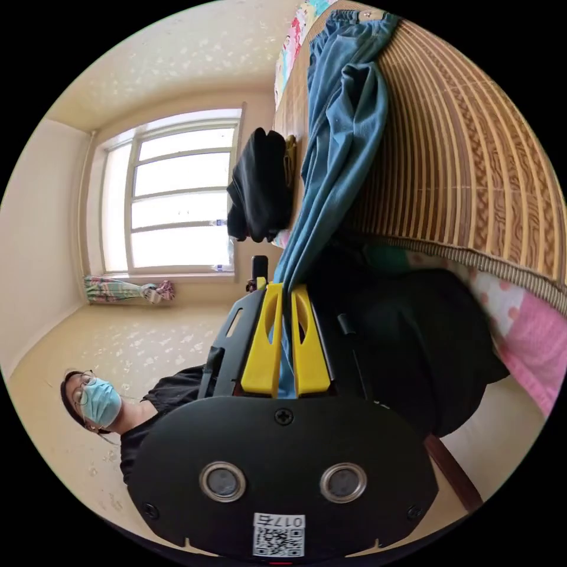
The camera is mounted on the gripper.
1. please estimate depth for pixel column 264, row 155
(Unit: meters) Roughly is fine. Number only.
0.50
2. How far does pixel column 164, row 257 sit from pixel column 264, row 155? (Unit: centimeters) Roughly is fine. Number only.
208
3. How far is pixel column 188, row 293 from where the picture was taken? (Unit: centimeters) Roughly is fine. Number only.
191
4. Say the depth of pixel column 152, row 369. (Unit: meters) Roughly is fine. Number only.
0.94
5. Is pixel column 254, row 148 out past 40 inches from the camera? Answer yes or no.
No
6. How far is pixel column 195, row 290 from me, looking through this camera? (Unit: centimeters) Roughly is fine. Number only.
192
